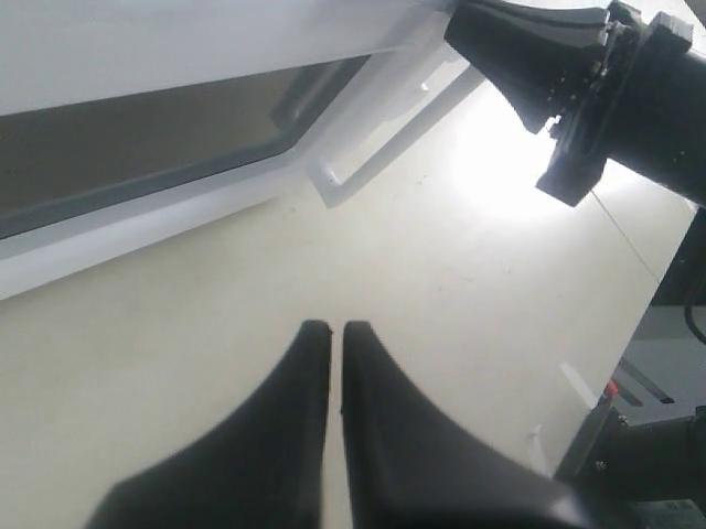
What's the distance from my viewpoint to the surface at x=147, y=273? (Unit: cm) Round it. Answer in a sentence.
The surface at x=147, y=273 has a depth from the camera of 39 centimeters.
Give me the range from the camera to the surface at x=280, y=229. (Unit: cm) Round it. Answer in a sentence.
In this image, the depth of the surface at x=280, y=229 is roughly 46 centimeters.
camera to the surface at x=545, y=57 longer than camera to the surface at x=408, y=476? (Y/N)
Y
